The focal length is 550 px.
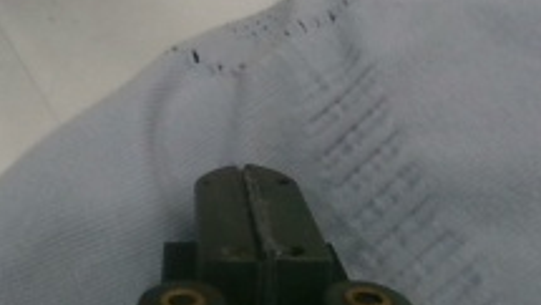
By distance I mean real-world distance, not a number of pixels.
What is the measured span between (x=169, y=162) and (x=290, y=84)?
0.140 ft

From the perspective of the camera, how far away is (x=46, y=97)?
0.162 metres

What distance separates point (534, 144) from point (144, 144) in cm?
9.8

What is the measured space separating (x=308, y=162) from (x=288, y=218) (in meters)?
0.047

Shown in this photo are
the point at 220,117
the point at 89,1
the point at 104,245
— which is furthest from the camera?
the point at 89,1

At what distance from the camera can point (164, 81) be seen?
6.52 inches

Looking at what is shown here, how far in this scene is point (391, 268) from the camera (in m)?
0.118

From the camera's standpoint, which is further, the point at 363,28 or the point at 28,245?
the point at 363,28

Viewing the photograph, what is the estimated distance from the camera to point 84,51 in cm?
17.1

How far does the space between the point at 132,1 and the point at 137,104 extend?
42 mm

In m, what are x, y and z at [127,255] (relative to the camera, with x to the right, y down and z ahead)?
(-0.033, 0.024, 0.121)

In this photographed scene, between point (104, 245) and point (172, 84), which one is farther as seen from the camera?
point (172, 84)

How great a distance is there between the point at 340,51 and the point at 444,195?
0.190ft

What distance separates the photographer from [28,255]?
0.126 meters

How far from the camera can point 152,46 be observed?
173 mm

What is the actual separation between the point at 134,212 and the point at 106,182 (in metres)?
0.016

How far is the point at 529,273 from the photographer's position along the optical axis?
0.117 m

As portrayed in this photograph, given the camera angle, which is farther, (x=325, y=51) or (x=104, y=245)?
(x=325, y=51)

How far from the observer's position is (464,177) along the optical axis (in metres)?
0.131

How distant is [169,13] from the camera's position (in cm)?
18.0

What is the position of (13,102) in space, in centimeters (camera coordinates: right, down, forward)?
(-8.0, -1.6, 16.1)

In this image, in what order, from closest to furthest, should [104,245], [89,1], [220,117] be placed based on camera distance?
1. [104,245]
2. [220,117]
3. [89,1]

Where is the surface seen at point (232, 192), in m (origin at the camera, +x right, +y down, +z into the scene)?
(-0.007, 0.007, 0.100)
